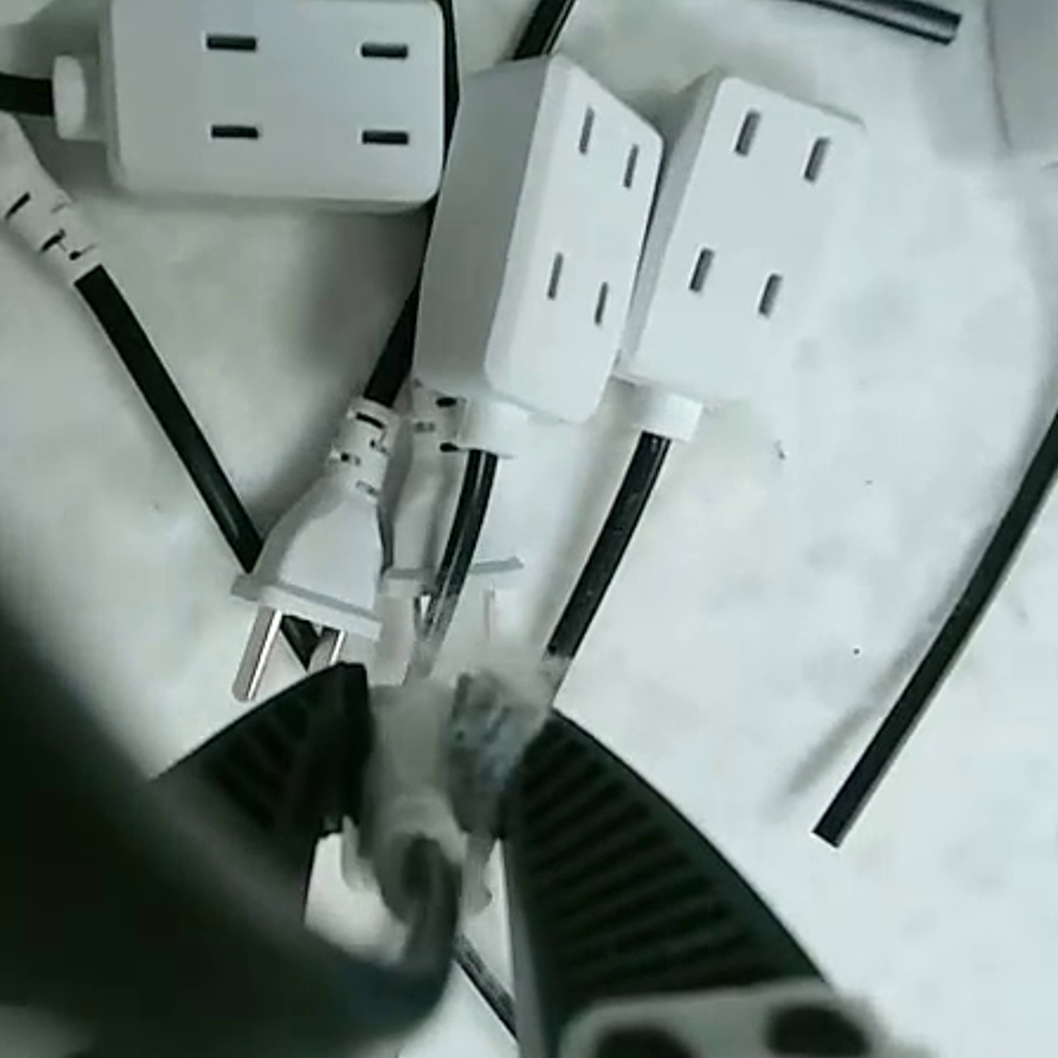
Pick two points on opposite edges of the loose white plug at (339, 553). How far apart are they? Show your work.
Physical span ≈ 1.9 cm
Edge pixels: (265, 546), (383, 558)
Apparent span = √((383 − 265)² + (558 − 546)²) = 119 px
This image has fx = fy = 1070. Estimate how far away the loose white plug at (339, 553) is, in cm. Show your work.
Depth = focal length × physical span / apparent span = 1070 × 1.9 / 119 = 17.1 cm
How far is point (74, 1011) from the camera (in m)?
0.078
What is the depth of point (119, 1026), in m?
0.077
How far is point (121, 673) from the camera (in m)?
0.184
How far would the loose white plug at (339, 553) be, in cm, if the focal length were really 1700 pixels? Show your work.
Depth = focal length × physical span / apparent span = 1700 × 1.9 / 119 = 27.1 cm
